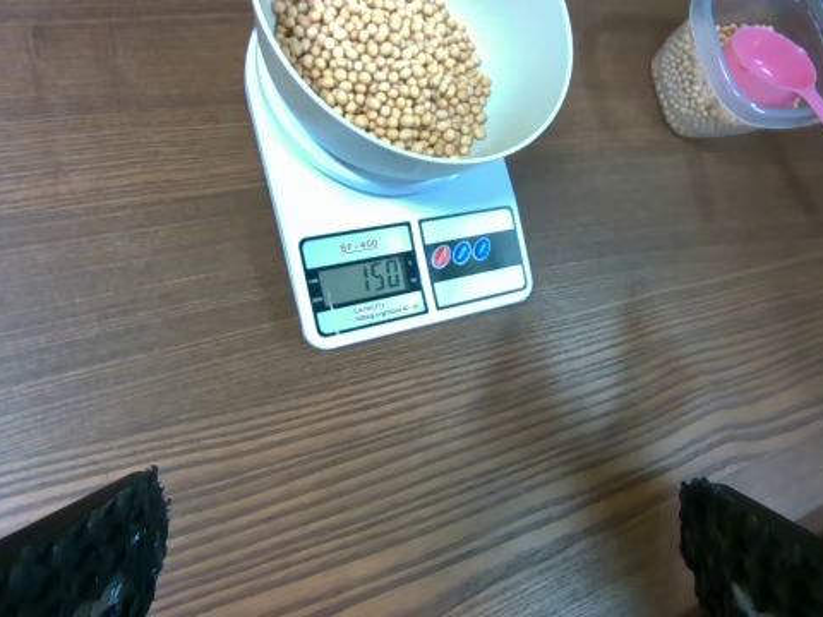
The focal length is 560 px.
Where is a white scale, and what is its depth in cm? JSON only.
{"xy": [403, 251], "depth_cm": 32.6}
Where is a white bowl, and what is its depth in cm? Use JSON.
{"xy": [522, 31], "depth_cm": 31.8}
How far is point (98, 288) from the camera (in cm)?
27.8
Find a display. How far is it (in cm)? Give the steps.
Position in the image: (372, 280)
Edges: (323, 289), (406, 272)
Size in the image = √((406 − 323)² + (289 − 272)²) = 85 px
Real size ≈ 4.9 cm
Depth = focal length × real size ÷ size in the image = 560 × 4.9 ÷ 85 = 32.3 cm
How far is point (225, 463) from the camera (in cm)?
28.7
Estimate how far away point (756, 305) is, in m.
0.467
